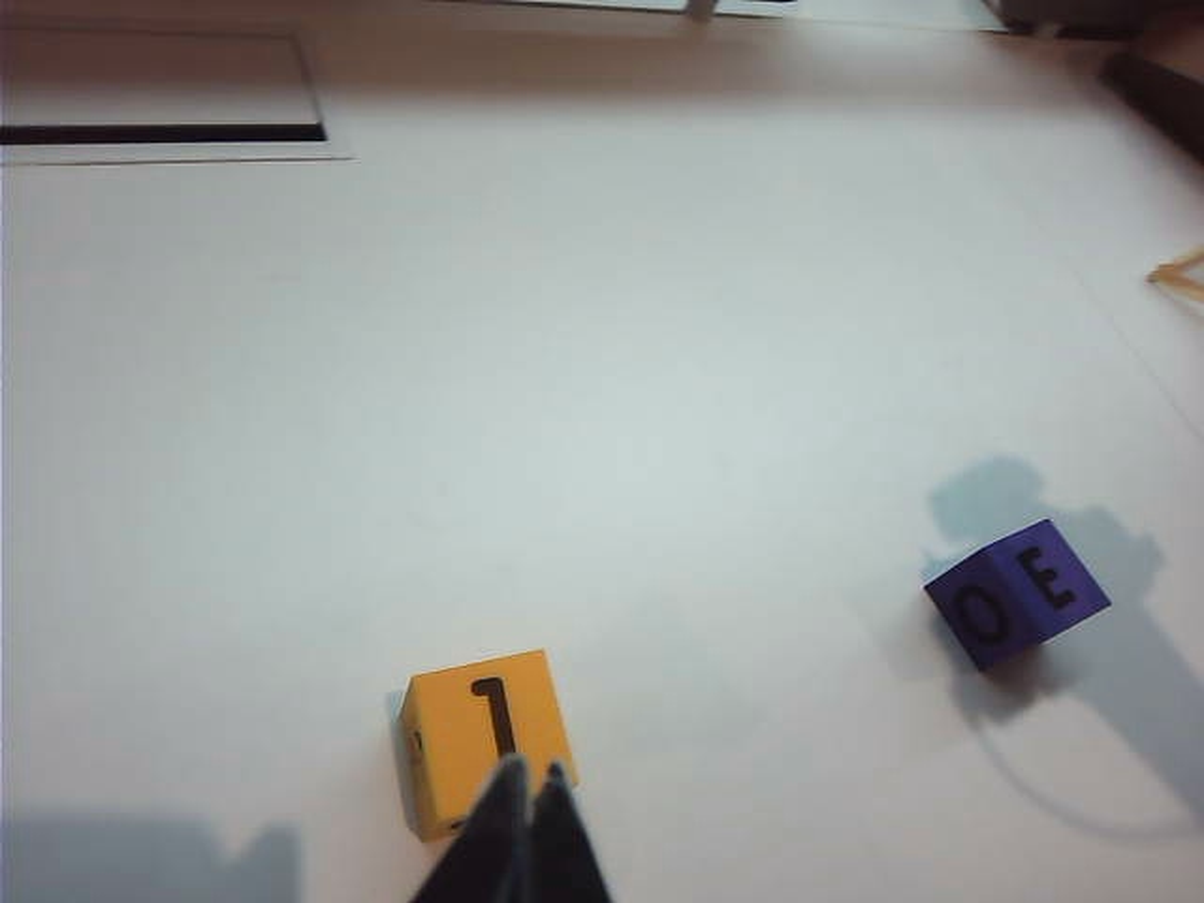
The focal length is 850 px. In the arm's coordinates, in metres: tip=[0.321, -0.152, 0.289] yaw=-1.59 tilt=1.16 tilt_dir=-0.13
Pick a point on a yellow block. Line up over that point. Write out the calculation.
Yellow block: at (471, 725)
Going straight down, the gripper lands: below the picture
Error right in the picture ~ 0.011 m
Error up in the picture ~ 0.080 m
Picture right, in the arm's axes = (cos(yaw), sin(yaw)) = (cos(-1.59), sin(-1.59)) = (-0.019, -1.000)
Picture up, in the arm's axes = (-sin(yaw), cos(yaw)) = (1.000, -0.019)
Move = error right * picture right + error up * picture up = 0.011 * (-0.019, -1.000) + 0.080 * (1.000, -0.019) = (0.080, -0.013) m
Goal = tip + move = (0.321, -0.152) + (0.080, -0.013) = (0.401, -0.165) m
Length of the move = sqrt(0.080**2 + (-0.013)**2) = 0.081 m
Lined up already (within 0.02 m)? 0.081 >= 0.02, so no
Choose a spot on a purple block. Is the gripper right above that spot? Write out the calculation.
Purple block: at (1016, 593)
Going straight down, the gripper lands: below the picture
Error right in the picture ~ 0.265 m
Error up in the picture ~ 0.171 m
Picture right, in the arm's axes = (cos(yaw), sin(yaw)) = (cos(-1.59), sin(-1.59)) = (-0.019, -1.000)
Picture up, in the arm's axes = (-sin(yaw), cos(yaw)) = (1.000, -0.019)
Move = error right * picture right + error up * picture up = 0.265 * (-0.019, -1.000) + 0.171 * (1.000, -0.019) = (0.166, -0.268) m
Goal = tip + move = (0.321, -0.152) + (0.166, -0.268) = (0.487, -0.420) m
Length of the move = sqrt(0.166**2 + (-0.268)**2) = 0.315 m
Lined up (within 0.02 m)? 0.315 >= 0.02, so no
